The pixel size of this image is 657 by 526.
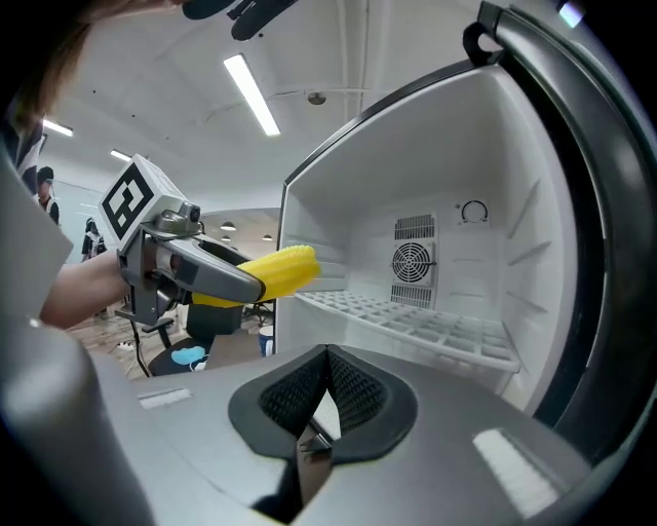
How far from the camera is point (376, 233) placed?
38.4 cm

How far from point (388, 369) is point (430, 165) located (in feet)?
0.914

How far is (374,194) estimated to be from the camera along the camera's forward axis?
0.319m

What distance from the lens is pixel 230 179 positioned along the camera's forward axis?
262.9cm

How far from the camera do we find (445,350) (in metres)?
0.107

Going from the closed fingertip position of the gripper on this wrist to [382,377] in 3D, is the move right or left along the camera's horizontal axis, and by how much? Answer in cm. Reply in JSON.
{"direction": "right", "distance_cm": 3.1}

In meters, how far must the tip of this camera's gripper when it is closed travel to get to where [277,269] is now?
0.078

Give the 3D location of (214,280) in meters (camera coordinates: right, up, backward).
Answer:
(-0.100, -0.015, -0.117)

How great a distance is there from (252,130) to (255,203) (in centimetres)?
132.0

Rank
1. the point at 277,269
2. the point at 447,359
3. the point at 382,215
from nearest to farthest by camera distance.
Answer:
the point at 277,269, the point at 447,359, the point at 382,215

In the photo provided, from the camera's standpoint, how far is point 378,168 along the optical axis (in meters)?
0.234

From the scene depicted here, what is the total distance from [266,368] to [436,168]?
32.1 cm

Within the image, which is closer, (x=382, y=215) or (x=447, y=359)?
(x=447, y=359)

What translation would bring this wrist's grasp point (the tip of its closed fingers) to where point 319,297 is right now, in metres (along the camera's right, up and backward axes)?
(-0.012, -0.017, -0.208)

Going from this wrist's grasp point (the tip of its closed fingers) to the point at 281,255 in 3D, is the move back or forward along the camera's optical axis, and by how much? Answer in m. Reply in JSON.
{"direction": "forward", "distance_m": 0.051}

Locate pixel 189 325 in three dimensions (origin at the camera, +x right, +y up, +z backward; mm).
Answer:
(-1073, -475, -907)

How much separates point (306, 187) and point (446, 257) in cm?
31.7

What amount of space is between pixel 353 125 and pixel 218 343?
2.327 ft

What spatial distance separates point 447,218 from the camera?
0.250 meters

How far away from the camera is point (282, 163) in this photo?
2519mm

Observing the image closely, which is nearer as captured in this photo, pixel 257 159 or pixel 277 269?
pixel 277 269

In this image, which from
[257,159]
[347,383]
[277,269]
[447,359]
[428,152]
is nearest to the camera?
[347,383]

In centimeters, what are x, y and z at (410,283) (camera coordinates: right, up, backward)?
(17.1, -4.1, -30.4)

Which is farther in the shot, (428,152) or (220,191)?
(220,191)

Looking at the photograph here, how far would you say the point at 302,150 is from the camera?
2.389 m

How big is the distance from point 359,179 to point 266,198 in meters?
2.971

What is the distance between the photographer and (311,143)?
90.36 inches
